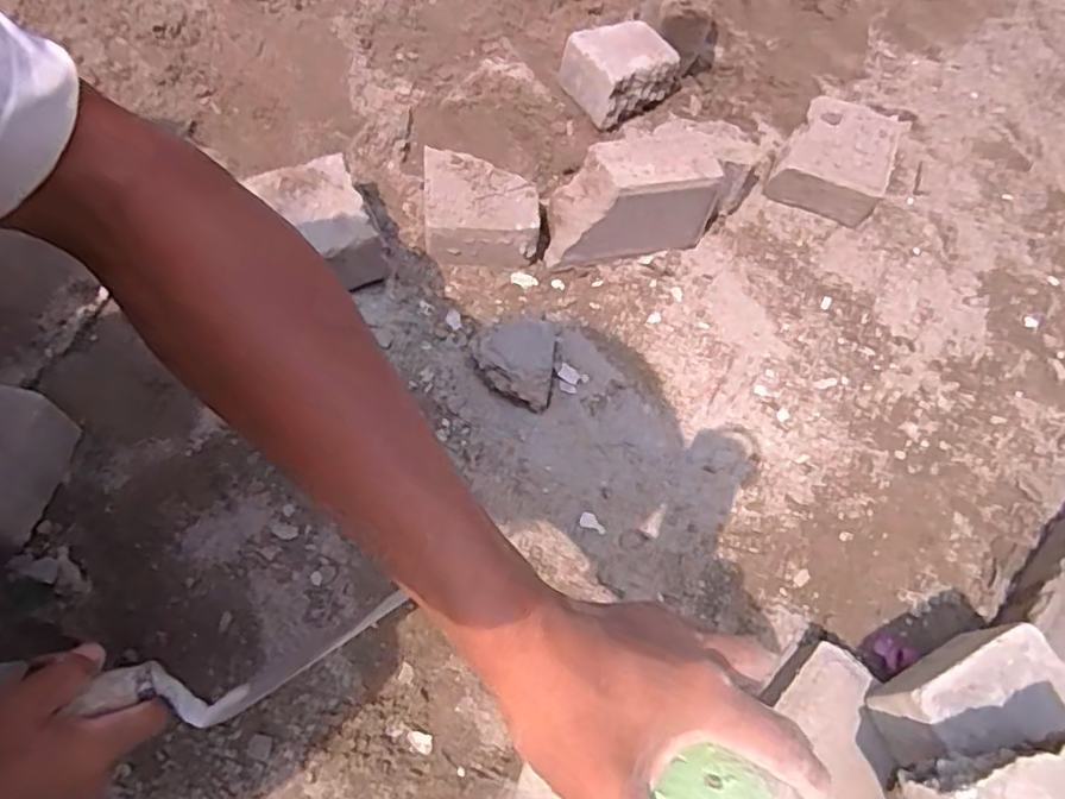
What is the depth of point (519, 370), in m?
0.583
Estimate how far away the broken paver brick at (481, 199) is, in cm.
69.2
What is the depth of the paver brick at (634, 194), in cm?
68.0
